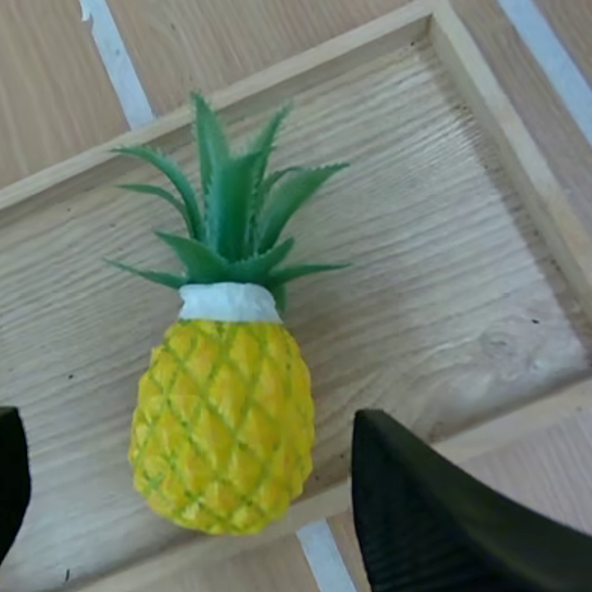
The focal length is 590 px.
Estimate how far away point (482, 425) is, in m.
0.19
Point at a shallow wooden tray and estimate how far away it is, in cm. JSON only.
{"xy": [477, 322], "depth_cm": 21.1}
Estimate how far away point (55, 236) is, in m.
0.24
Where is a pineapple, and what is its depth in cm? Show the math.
Position in the image: (222, 435)
Endpoints: (218, 533), (233, 155)
Size in the image = sqrt((233 - 218)**2 + (533 - 155)**2) = 378 px
True size ~ 10.8 cm
Distance from the camera = focal length * true size / size in the image = 590 * 10.8 / 378 = 16.9 cm
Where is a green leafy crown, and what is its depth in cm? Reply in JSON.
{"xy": [228, 246], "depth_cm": 17.6}
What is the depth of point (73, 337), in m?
0.23
